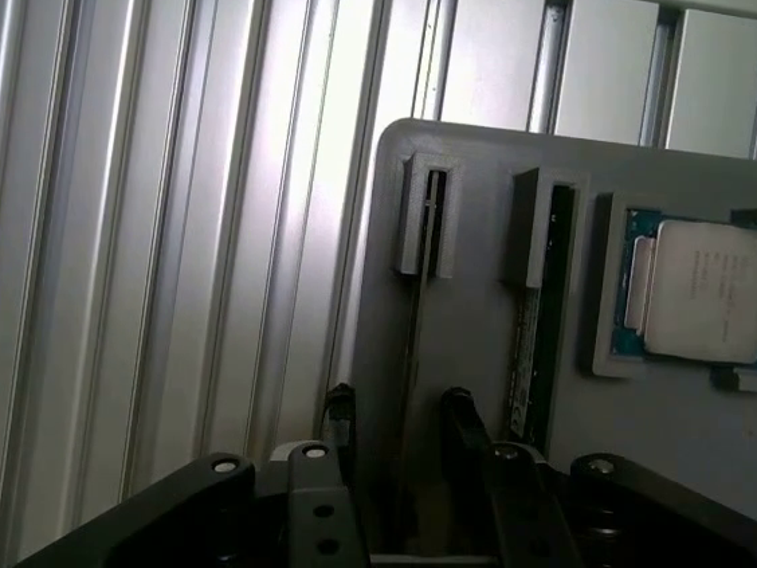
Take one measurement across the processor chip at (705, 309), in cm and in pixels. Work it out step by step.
Actual span ≈ 4.1 cm
Edges: (700, 358), (715, 225)
Span in pixels = sqrt((715 - 700)^2 + (358 - 225)^2) = 134 px
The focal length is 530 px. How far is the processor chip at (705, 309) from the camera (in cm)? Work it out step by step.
Depth = focal length * actual span / span in pixels = 530 * 4.1 / 134 = 16.2 cm
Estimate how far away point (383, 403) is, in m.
0.173
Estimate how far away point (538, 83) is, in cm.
18.0
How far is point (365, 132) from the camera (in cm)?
17.8
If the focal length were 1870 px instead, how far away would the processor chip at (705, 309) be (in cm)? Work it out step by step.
Depth = focal length * actual span / span in pixels = 1870 * 4.1 / 134 = 57.2 cm
